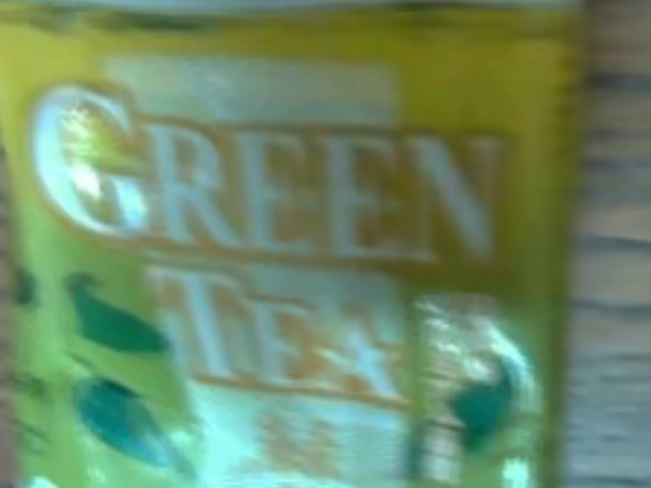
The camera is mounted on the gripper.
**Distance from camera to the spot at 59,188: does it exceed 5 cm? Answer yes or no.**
Yes.

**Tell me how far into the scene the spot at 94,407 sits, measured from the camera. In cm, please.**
Around 10.7 cm.

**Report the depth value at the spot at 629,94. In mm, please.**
Around 120 mm.

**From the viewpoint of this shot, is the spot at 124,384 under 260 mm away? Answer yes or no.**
Yes.

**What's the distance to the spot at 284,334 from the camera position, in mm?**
Around 97 mm.

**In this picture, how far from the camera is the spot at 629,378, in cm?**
Around 13.4 cm.

